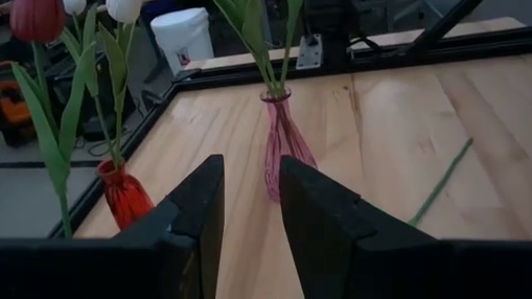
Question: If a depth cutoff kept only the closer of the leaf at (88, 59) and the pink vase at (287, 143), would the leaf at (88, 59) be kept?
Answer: Yes

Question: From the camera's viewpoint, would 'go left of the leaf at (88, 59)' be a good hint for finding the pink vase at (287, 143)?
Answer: No

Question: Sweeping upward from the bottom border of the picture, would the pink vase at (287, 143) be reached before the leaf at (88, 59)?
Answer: Yes

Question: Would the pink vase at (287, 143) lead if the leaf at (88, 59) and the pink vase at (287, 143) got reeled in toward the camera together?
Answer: No

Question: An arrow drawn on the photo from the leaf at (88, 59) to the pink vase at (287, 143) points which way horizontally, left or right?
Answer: Right

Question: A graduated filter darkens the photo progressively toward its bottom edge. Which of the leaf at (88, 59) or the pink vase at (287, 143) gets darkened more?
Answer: The pink vase

